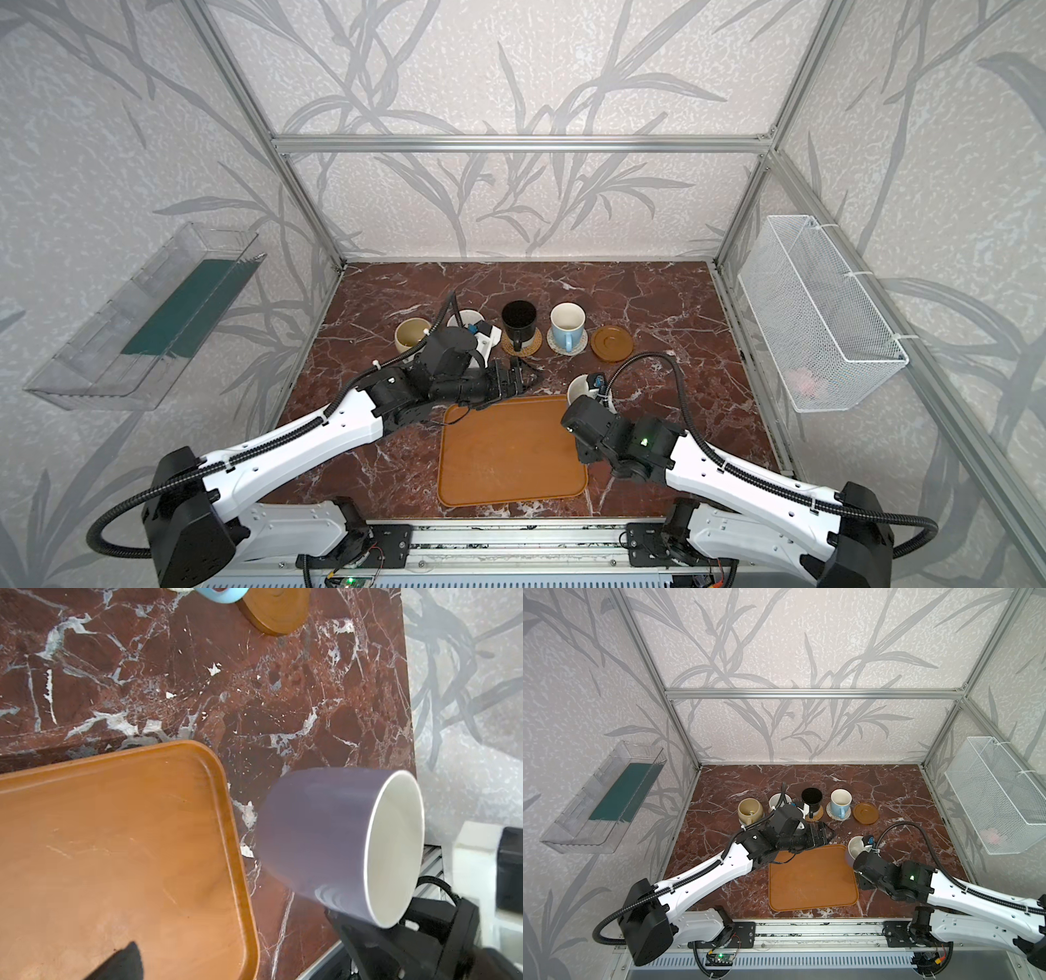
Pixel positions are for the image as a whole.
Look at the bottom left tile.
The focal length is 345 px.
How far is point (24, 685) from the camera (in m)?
0.21
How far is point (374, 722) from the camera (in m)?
0.51
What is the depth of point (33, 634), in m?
0.21
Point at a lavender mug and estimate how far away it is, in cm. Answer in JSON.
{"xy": [316, 838], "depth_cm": 19.6}
